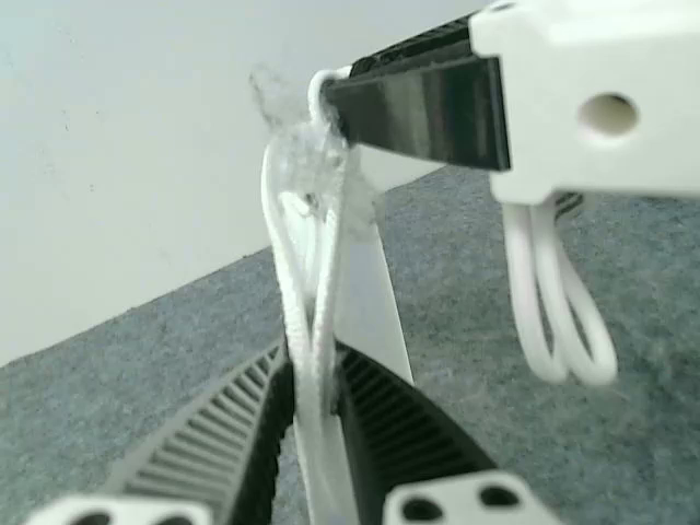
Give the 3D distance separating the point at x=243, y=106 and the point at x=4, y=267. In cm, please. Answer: 26.0 cm.
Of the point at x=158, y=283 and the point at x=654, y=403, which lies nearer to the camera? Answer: The point at x=654, y=403.
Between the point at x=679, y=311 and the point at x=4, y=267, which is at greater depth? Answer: The point at x=4, y=267.
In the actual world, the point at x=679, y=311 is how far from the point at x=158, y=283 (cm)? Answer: 45.3 cm.
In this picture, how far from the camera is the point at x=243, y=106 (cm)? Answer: 46.5 cm.
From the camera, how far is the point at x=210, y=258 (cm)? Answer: 51.9 cm.
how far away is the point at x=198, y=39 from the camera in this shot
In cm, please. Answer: 42.4 cm.
